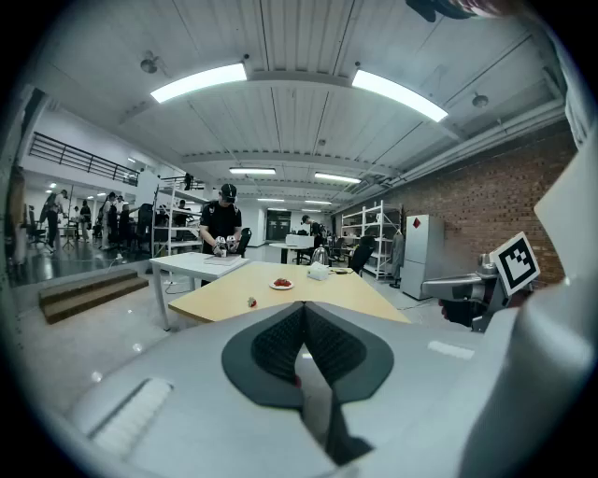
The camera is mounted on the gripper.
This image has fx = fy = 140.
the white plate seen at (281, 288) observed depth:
2.5 ft
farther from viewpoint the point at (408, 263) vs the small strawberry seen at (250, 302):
the point at (408, 263)
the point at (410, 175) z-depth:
8.6 ft
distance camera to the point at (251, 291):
2.3 ft
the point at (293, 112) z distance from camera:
5.7 ft
